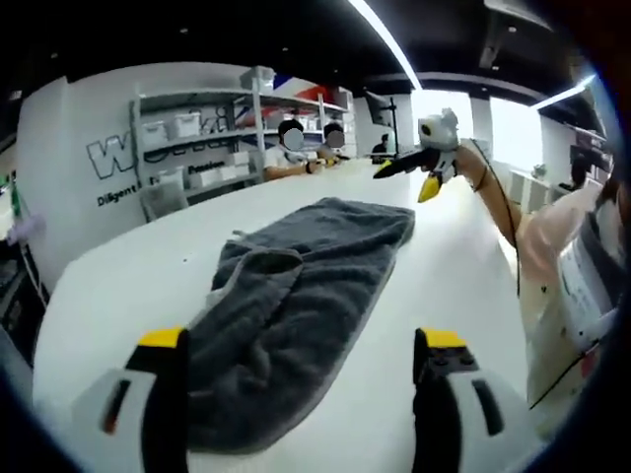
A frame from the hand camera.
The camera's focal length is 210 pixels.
(1) Is pixel [325, 115] further back in the scene than the towel at pixel [306, 286]? Answer yes or no.
Solution: Yes.
(2) Identify the one closer to the camera: pixel [374, 347] or pixel [297, 117].
Solution: pixel [374, 347]
(3) the camera and pixel [214, 186] more than 4 feet apart? Answer yes or no.
Solution: Yes.
(4) pixel [175, 337] vs pixel [403, 71], which is further away
Solution: pixel [403, 71]
(5) How far away does pixel [351, 119] sit from the point where this was shot? Report lengths in feet. Number only.
Solution: 16.0
